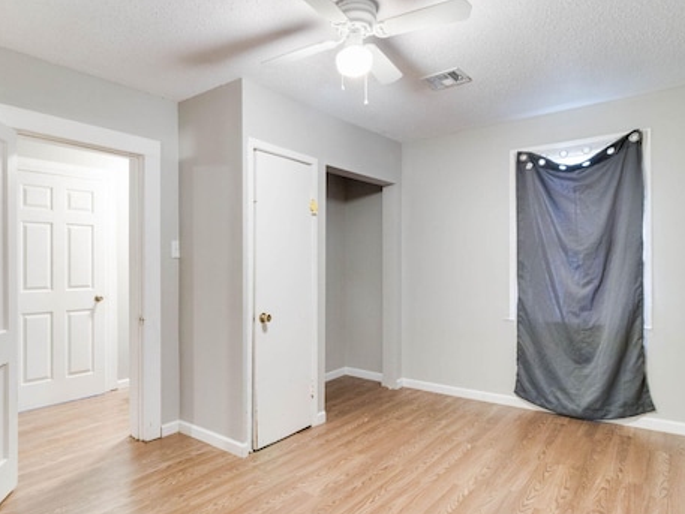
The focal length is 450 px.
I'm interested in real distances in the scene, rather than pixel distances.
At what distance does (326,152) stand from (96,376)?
10.0ft

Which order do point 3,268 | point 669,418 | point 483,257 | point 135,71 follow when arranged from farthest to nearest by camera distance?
point 483,257 → point 669,418 → point 135,71 → point 3,268

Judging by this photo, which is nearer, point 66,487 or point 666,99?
point 66,487

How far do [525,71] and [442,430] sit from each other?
258 centimetres

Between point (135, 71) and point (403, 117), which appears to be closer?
point (135, 71)

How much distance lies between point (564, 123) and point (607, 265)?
1217 millimetres

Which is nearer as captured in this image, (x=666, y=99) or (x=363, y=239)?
(x=666, y=99)

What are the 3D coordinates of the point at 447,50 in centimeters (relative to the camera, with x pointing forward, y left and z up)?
(275, -60, 120)

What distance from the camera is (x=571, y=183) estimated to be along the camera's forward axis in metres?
3.84

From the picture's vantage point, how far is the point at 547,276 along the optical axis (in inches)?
155

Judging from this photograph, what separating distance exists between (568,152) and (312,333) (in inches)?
102

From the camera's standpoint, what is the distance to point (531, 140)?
409 centimetres

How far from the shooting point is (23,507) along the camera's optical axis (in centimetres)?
215

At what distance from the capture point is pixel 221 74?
293 cm

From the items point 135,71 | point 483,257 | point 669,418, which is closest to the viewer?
point 135,71

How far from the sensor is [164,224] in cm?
322

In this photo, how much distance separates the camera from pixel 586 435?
343cm

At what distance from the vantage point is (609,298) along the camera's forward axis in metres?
3.67

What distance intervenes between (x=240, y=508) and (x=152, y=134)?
2519 mm

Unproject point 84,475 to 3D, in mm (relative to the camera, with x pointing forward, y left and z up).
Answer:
(2525, 1540, -1306)

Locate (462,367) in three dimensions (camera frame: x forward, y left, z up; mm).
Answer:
(4369, -1123, -1061)

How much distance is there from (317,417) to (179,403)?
107cm

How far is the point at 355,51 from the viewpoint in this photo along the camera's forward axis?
2.13 meters
